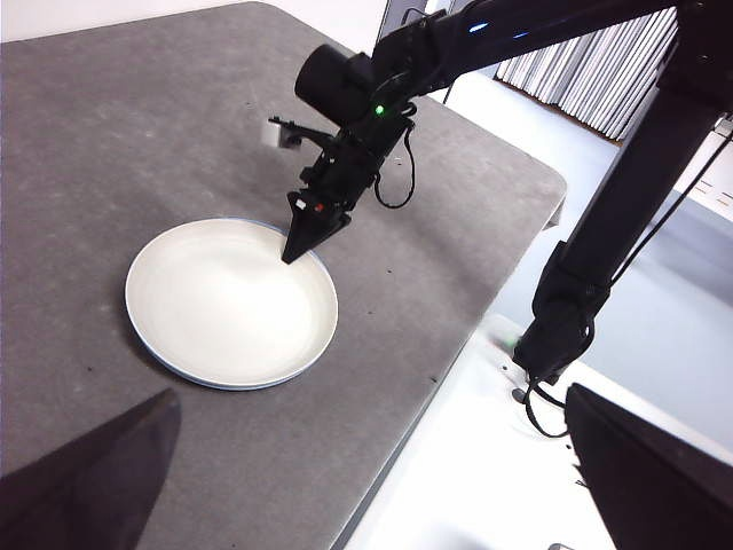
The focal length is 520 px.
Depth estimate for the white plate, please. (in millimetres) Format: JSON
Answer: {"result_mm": 531}
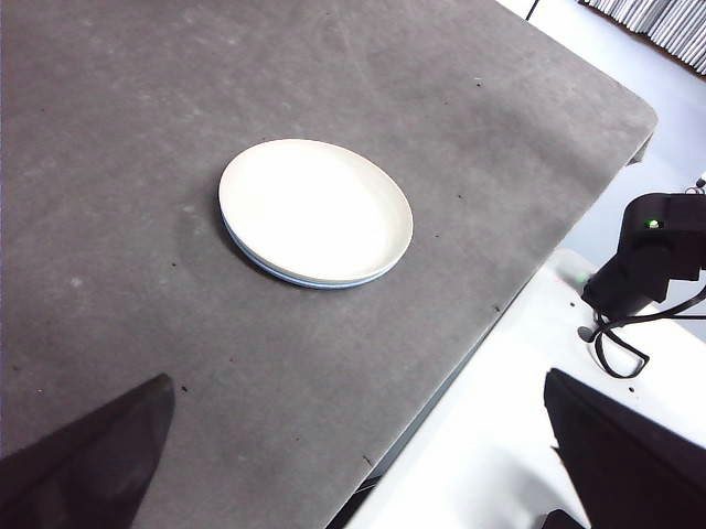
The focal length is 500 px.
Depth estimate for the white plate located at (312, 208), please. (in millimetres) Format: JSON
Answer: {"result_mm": 541}
